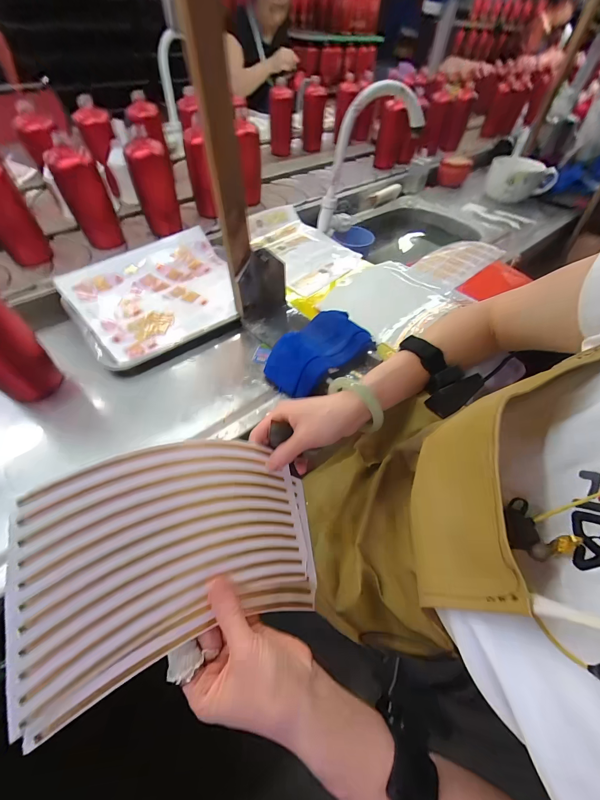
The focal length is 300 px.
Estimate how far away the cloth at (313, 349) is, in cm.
48.1
